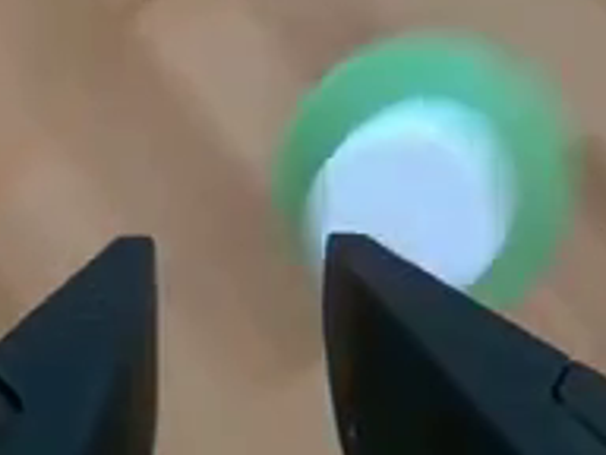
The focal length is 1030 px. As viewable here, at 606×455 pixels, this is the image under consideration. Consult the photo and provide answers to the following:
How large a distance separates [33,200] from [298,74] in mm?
98

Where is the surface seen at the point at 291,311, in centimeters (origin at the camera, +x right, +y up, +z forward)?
(-0.5, -2.5, 32.7)

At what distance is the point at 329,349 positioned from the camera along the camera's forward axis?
0.106m

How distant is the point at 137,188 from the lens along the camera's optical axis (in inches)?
12.89

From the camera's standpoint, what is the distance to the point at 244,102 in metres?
0.318

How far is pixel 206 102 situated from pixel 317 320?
0.249ft

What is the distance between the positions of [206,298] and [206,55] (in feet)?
0.253

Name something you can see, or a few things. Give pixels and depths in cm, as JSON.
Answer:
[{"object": "green bottle", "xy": [424, 169], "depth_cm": 15.0}]

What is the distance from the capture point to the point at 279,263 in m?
0.325

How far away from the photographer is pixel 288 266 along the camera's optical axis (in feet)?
1.067

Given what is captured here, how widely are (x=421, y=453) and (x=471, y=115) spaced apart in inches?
3.18

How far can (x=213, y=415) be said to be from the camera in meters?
0.336

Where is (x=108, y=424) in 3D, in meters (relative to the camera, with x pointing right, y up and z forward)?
(-0.013, -0.013, 0.070)

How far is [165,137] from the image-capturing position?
0.323 metres

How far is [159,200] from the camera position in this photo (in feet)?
1.073
